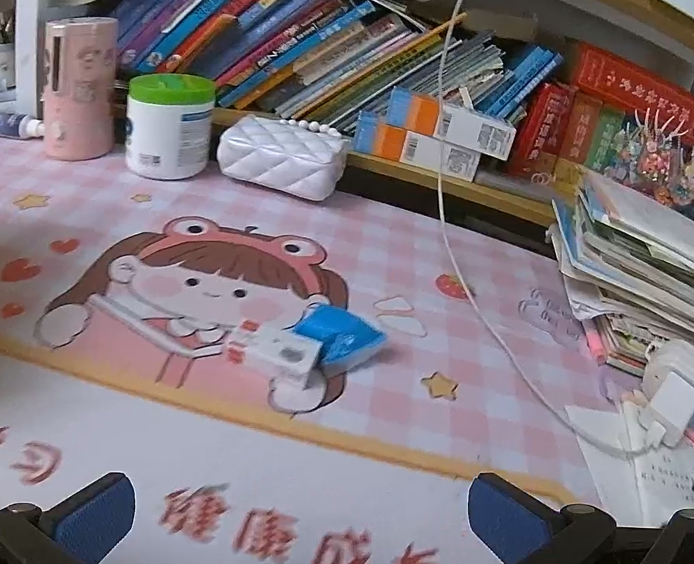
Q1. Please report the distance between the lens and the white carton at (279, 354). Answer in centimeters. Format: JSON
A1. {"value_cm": 30.3}

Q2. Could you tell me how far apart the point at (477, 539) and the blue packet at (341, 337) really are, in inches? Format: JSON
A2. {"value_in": 5.7}

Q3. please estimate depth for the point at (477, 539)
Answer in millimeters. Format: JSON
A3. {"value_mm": 238}

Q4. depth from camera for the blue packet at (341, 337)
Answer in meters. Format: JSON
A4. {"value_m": 0.318}

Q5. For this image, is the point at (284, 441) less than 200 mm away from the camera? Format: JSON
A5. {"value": false}

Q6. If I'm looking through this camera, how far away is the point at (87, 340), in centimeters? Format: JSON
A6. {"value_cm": 29.3}

